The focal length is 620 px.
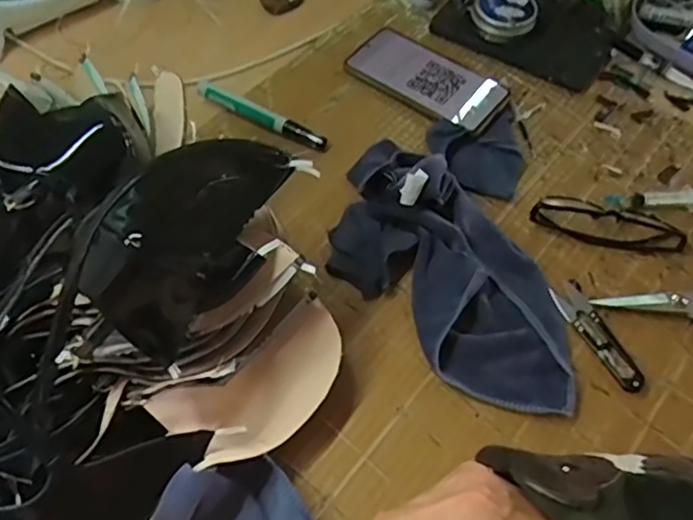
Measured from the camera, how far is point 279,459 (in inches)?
17.36

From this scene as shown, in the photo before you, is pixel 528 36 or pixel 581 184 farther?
pixel 528 36

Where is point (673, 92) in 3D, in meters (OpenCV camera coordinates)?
(0.353, -0.180, 0.664)

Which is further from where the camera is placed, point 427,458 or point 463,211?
point 463,211

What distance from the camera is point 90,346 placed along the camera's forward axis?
0.366 m

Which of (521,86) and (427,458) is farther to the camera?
(521,86)

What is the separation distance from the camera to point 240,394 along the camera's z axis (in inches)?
17.68

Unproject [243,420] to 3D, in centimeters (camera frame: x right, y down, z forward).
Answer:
(-7.3, 11.4, 43.7)

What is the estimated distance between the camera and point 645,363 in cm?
48.6

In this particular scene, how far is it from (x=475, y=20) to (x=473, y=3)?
0.022 metres

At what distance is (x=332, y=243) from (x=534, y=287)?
173mm

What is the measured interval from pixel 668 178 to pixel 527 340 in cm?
25.4

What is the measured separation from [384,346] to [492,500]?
0.673 feet

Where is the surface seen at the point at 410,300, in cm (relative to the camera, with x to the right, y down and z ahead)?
(5.3, 3.3, 50.9)

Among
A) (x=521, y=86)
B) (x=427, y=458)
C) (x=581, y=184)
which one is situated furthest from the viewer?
(x=521, y=86)

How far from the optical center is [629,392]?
47.6 centimetres

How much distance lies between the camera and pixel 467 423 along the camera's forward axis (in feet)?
1.511

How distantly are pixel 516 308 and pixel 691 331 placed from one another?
14.4cm

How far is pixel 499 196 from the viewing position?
1.851ft

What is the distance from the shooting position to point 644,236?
539 millimetres

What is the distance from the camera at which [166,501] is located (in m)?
0.377

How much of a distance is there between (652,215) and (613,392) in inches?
7.26

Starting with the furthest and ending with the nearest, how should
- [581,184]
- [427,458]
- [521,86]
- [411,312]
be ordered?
[521,86]
[581,184]
[411,312]
[427,458]
